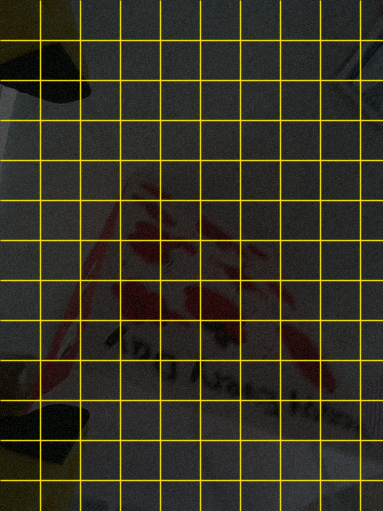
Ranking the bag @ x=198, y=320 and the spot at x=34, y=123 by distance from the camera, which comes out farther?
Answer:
The spot at x=34, y=123
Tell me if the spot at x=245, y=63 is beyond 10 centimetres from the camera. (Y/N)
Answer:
Y
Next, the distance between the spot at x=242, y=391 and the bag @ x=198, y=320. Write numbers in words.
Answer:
Five centimetres
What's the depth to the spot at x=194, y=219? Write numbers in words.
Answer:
Thirty-five centimetres
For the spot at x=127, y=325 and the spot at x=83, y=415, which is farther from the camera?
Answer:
The spot at x=127, y=325
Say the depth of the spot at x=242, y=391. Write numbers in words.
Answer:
Eighteen centimetres
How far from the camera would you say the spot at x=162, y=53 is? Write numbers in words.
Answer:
Thirty centimetres
